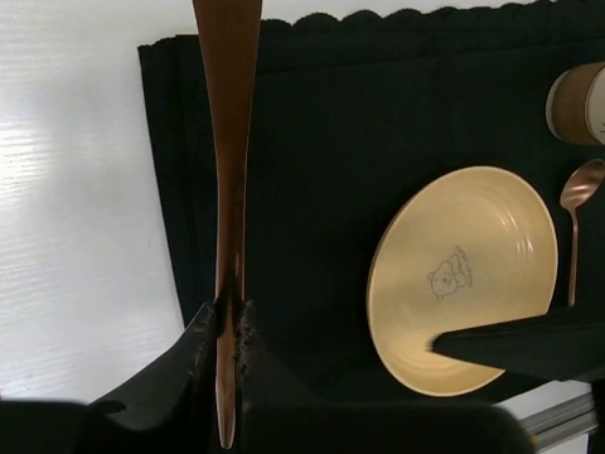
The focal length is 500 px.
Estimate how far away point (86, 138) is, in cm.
32.0
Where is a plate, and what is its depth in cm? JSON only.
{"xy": [466, 257], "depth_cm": 43.8}
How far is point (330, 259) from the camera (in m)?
0.392
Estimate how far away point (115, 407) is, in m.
0.072
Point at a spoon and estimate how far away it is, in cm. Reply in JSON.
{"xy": [584, 182], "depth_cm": 45.7}
